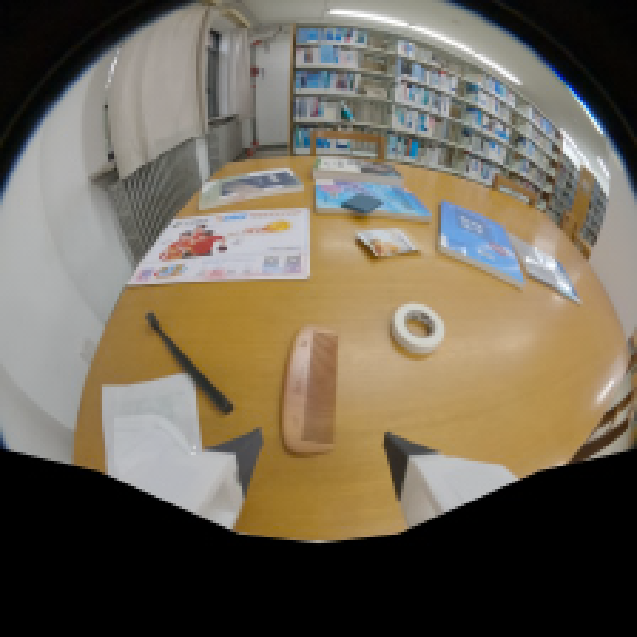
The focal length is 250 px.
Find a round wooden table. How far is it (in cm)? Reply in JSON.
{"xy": [470, 385], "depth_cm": 24.0}
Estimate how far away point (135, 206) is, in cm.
109.7
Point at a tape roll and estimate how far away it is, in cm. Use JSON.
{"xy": [416, 328], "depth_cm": 29.1}
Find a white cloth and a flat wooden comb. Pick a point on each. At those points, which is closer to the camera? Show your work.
White cloth: pixel (160, 442), depth ~ 18.5 cm
Flat wooden comb: pixel (308, 388), depth ~ 23.6 cm
Compare the depths: 18.5 < 23.6
Closer to the camera: white cloth
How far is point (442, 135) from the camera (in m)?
1.90
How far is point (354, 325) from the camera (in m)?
0.29
